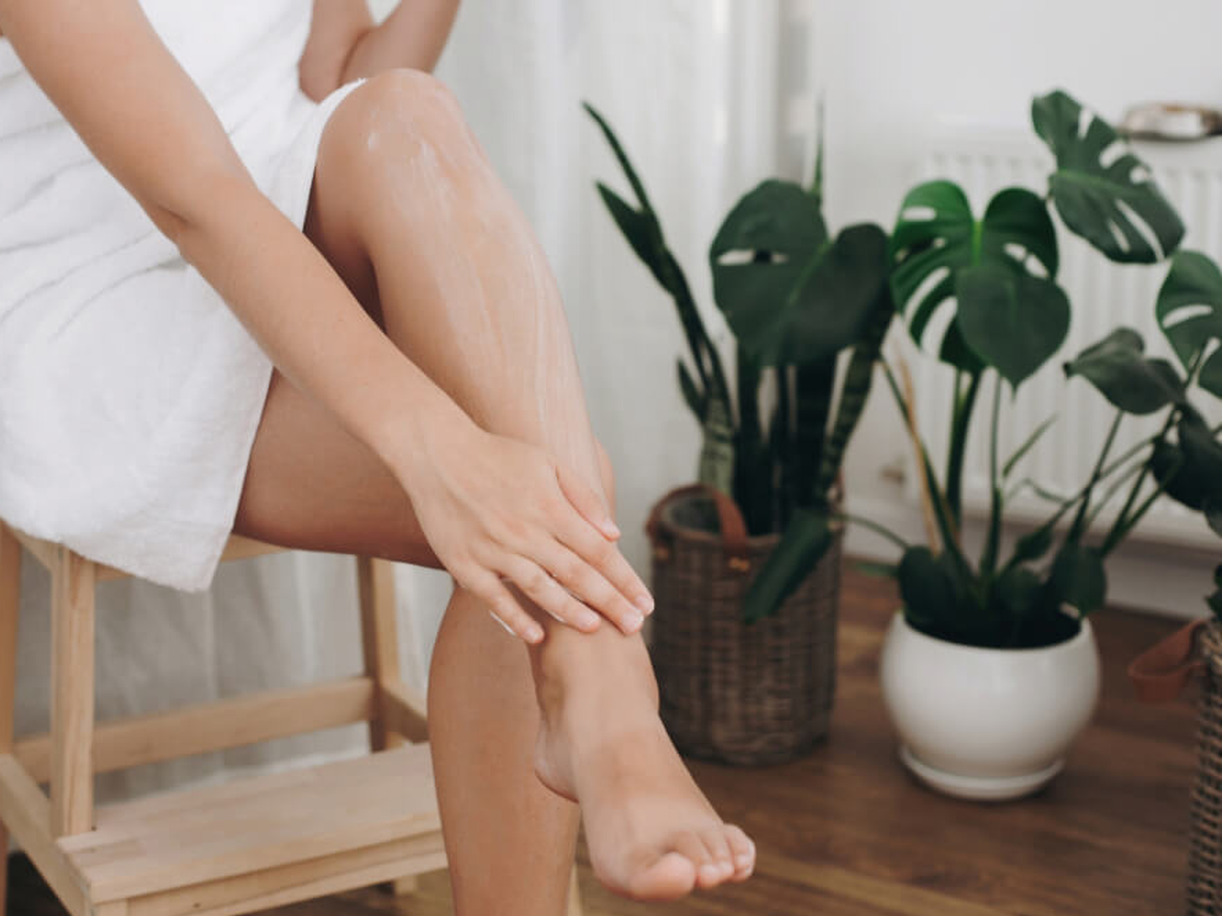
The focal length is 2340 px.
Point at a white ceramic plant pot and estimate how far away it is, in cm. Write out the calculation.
Pixel: (985, 708)
Edge pixels: (886, 706), (1091, 711)
Size in pixels = sqrt((1091 - 886)^2 + (711 - 706)^2) = 205 px
True size: about 24.4 cm
Depth = focal length * true size / size in pixels = 2340 * 24.4 / 205 = 278.5 cm
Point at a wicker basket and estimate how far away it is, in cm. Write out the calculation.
Pixel: (729, 653)
Edge pixels: (687, 487), (779, 761)
Size in pixels = sqrt((779 - 687)^2 + (761 - 487)^2) = 289 px
True size: about 36.3 cm
Depth = focal length * true size / size in pixels = 2340 * 36.3 / 289 = 293.9 cm
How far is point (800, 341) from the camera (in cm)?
262.3
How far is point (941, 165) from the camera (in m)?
3.389
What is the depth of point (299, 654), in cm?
275.2
